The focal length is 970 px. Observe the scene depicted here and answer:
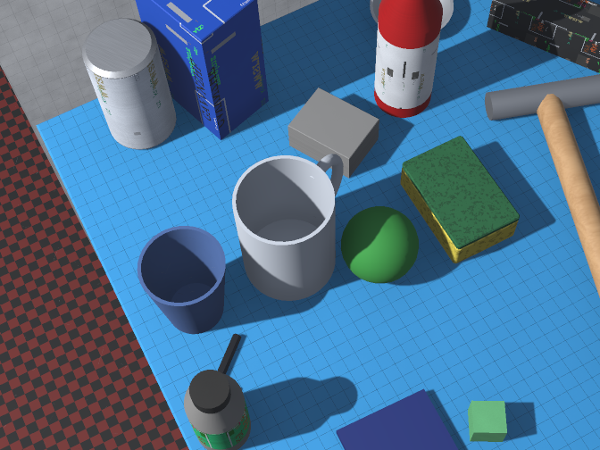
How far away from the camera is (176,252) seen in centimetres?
81.3

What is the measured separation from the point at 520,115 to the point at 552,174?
0.216 ft

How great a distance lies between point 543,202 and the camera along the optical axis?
88.7 centimetres

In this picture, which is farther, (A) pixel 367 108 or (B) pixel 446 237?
(A) pixel 367 108

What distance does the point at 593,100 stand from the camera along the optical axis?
919mm

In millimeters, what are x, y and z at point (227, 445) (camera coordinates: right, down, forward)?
(-58, 175, 767)

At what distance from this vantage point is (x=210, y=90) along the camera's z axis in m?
0.860

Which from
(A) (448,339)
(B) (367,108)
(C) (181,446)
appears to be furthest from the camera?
(C) (181,446)

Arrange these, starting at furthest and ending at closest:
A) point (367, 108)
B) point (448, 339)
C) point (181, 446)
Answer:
point (181, 446)
point (367, 108)
point (448, 339)

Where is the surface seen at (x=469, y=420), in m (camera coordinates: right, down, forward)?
(0.137, 0.159, 0.790)

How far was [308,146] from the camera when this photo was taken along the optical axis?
90.4cm

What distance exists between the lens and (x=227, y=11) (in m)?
0.811

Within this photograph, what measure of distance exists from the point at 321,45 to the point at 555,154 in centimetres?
25.8

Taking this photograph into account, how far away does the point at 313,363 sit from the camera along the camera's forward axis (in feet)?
2.698

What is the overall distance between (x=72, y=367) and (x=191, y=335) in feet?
2.757

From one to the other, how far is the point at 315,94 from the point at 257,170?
0.148 m

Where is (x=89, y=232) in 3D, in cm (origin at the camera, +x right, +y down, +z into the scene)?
(-19.5, 0.7, 88.9)

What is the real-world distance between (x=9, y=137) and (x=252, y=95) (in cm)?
105.4

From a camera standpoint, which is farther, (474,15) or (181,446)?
(181,446)

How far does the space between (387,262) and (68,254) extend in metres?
1.031

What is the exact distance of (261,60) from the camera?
88.9 centimetres

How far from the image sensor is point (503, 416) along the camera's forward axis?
2.524 ft
